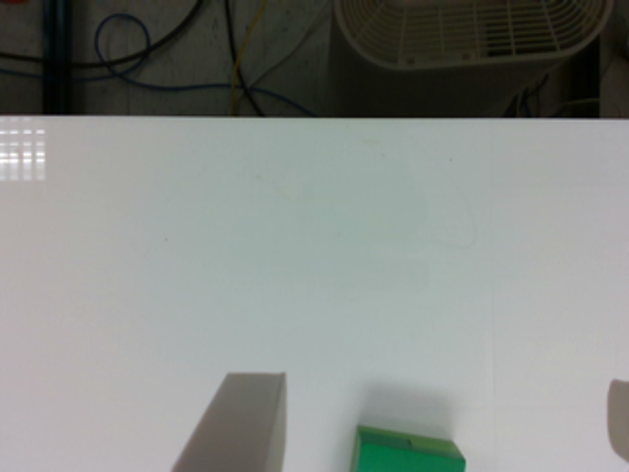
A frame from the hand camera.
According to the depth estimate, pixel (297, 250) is 36.2 cm from the camera.
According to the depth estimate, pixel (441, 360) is 36.2 cm from the camera.
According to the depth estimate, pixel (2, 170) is 36.2 cm from the camera.
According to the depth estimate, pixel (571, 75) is 129.0 cm from the camera.
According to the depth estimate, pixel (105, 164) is 36.2 cm from the camera.
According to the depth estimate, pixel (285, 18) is 125.0 cm from the camera.
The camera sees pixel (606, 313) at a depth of 36.2 cm.
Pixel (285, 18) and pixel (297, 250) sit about 99.9 cm from each other.
